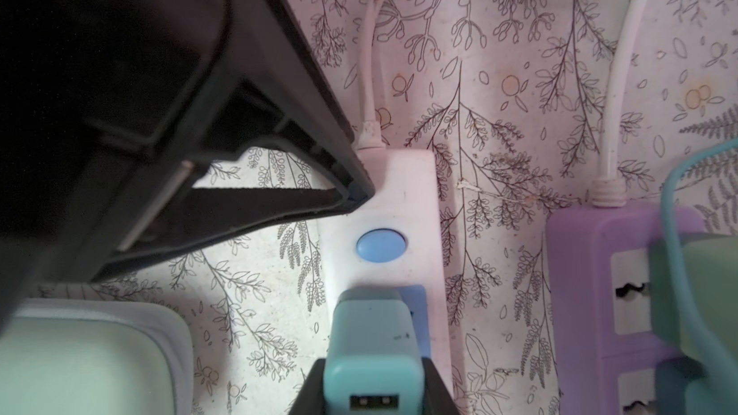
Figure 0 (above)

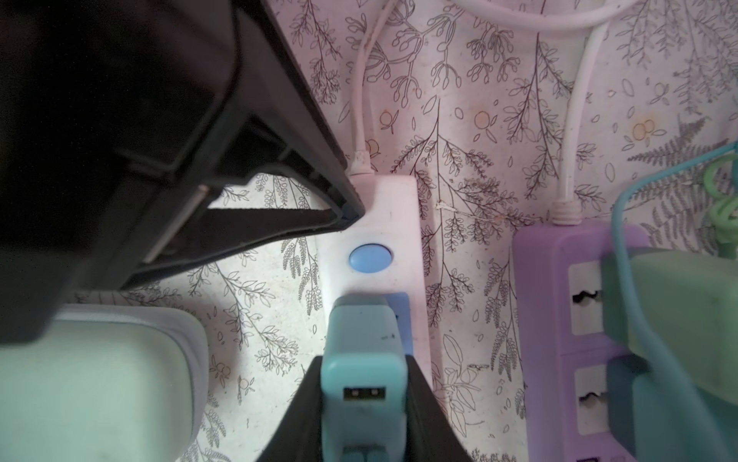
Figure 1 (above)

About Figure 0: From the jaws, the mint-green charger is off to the left as seen in the photo.
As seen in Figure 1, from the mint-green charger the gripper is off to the right.
